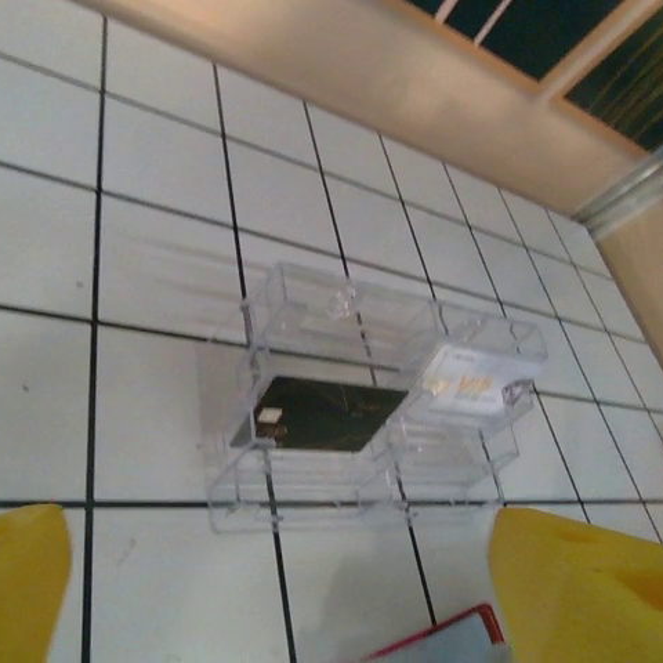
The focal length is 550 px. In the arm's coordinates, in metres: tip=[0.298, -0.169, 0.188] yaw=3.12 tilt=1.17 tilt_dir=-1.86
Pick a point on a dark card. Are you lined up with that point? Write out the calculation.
Dark card: at (314, 415)
Where the gripper would land if it went straight down: (43, 645)
Error right in the picture: about 0.098 m
Error up in the picture: about 0.104 m
Picture right, in the arm's axes = (cos(yaw), sin(yaw)) = (cos(3.12), sin(3.12)) = (-1.000, 0.022)
Picture up, in the arm's axes = (-sin(yaw), cos(yaw)) = (-0.022, -1.000)
Move = error right * picture right + error up * picture up = 0.098 * (-1.000, 0.022) + 0.104 * (-0.022, -1.000) = (-0.100, -0.102) m
Target = tip + move = (0.298, -0.169) + (-0.100, -0.102) = (0.198, -0.271) m
Length of the move = sqrt((-0.100)^2 + (-0.102)^2) = 0.143 m
Lined up (within 0.02 m)? 0.143 >= 0.02, so no
